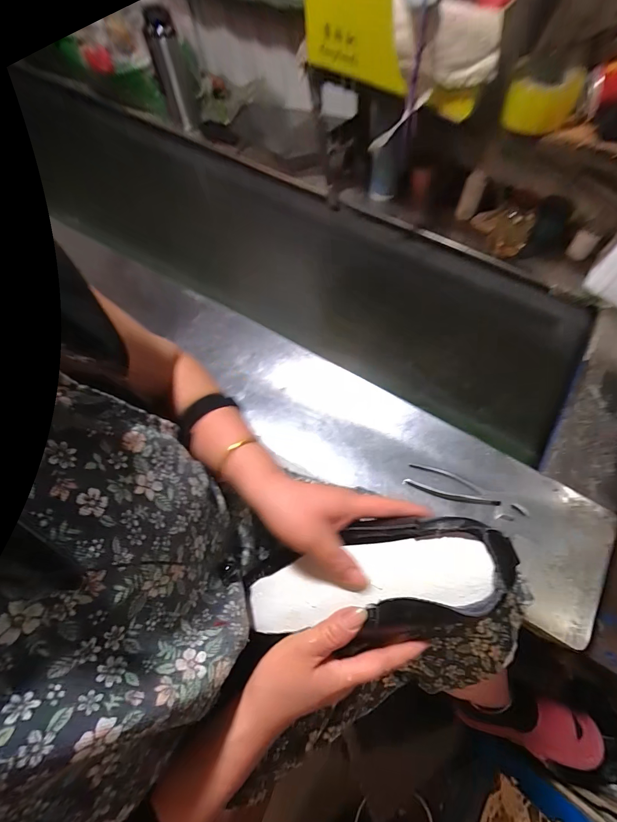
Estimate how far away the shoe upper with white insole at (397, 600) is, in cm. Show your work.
Endpoints: (249, 609), (517, 555)
True size ≈ 25.1 cm
Apparent size = sqrt((517 - 249)^2 + (609 - 555)^2) = 273 px
Focal length ≈ 350 px
Distance from the camera = focal length * true size / apparent size = 350 * 25.1 / 273 = 32.2 cm
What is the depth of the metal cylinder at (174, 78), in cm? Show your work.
Endpoints: (149, 4), (197, 135)
True size ≈ 35.3 cm
Apparent size = sqrt((197 - 149)^2 + (135 - 4)^2) = 140 px
Distance from the camera = focal length * true size / apparent size = 350 * 35.3 / 140 = 88.2 cm
